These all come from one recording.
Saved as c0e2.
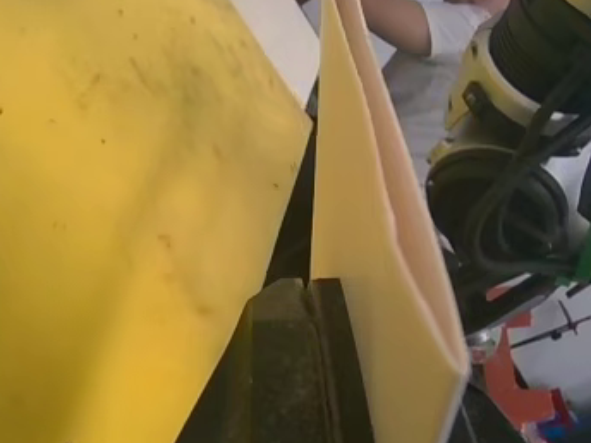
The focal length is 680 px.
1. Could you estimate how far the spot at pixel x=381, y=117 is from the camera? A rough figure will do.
About 71mm.
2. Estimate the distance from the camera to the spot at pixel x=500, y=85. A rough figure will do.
About 288mm.
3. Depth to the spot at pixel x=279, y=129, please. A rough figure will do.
About 406mm.
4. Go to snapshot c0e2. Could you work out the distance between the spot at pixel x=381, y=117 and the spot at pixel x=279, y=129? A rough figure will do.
About 338mm.
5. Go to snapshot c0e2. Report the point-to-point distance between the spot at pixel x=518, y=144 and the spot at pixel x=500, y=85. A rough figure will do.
About 27mm.
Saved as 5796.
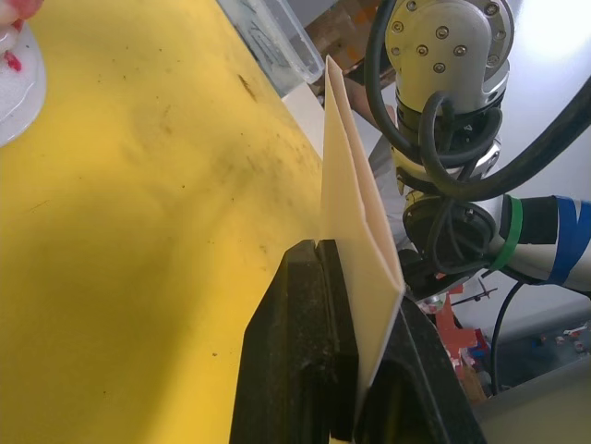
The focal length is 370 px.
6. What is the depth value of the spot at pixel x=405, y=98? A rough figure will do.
About 203mm.
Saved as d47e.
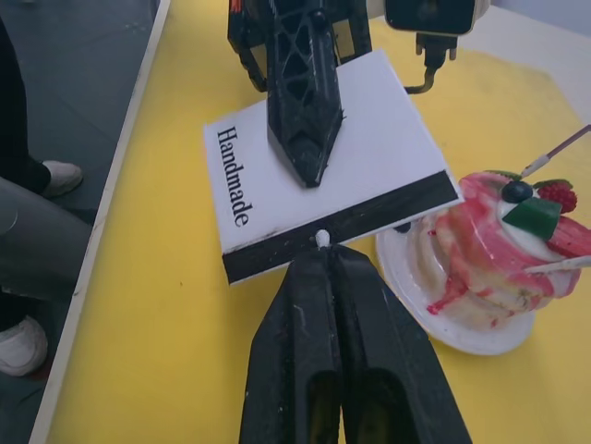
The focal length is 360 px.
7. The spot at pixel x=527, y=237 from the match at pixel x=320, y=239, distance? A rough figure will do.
About 138mm.
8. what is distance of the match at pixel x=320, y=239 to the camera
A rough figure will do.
About 107mm.
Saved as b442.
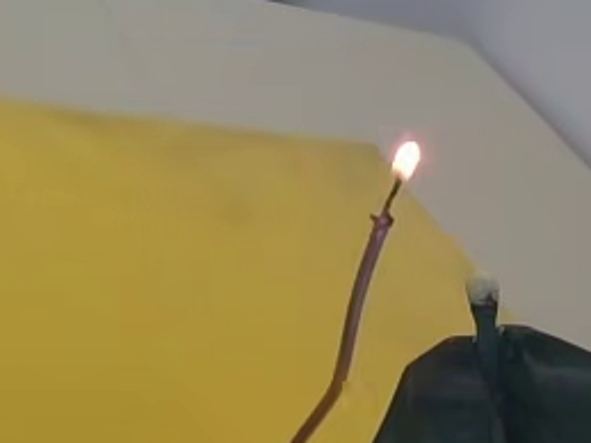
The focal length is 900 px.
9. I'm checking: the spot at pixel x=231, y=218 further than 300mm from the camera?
Yes.
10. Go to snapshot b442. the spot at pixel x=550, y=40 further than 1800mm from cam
No.
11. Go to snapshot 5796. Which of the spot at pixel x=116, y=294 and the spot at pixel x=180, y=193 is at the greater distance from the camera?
The spot at pixel x=180, y=193.
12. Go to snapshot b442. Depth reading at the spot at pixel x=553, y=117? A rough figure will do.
About 812mm.
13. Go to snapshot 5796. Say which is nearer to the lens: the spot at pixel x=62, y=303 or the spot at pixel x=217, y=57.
The spot at pixel x=62, y=303.
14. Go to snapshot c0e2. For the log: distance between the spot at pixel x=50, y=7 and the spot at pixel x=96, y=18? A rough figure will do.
About 30mm.
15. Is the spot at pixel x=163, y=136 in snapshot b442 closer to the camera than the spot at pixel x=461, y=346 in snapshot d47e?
No.
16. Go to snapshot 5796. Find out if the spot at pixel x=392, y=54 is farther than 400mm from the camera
No.
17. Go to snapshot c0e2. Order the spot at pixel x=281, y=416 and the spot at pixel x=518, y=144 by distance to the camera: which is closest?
The spot at pixel x=281, y=416.
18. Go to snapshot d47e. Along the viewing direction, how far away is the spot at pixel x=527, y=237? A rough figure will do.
About 186mm.
